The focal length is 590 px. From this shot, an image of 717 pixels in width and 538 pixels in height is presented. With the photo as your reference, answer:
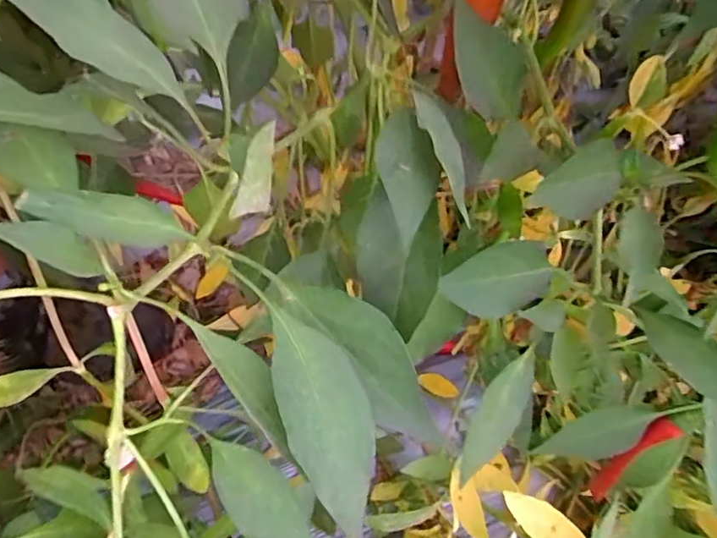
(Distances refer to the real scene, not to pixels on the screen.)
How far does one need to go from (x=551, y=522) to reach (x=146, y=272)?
0.520 m

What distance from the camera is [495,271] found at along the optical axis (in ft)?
0.722

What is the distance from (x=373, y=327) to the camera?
0.604ft

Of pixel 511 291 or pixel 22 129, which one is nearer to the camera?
pixel 22 129

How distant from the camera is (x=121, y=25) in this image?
0.599 feet

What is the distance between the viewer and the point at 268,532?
0.183 meters

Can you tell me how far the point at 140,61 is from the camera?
7.28 inches

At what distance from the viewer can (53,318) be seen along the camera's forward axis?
0.309 metres

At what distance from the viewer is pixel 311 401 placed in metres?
0.178

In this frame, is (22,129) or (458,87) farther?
(458,87)

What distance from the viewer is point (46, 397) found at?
21.99 inches

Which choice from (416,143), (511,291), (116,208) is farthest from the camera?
(511,291)

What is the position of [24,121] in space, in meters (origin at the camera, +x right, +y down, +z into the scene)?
(-0.105, -0.046, 0.186)

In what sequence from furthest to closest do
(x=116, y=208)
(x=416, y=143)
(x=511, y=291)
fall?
(x=511, y=291)
(x=416, y=143)
(x=116, y=208)

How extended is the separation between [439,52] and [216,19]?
0.077 metres

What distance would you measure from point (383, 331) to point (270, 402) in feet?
0.132

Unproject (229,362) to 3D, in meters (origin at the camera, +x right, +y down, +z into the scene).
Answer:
(-0.039, 0.028, 0.179)

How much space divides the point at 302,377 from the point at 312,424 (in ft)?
0.047

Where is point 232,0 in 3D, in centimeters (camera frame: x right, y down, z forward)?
(-4.1, -8.8, 19.3)

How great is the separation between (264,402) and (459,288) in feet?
0.276

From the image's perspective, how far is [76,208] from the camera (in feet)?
0.543

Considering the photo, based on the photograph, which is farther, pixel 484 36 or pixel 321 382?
pixel 484 36
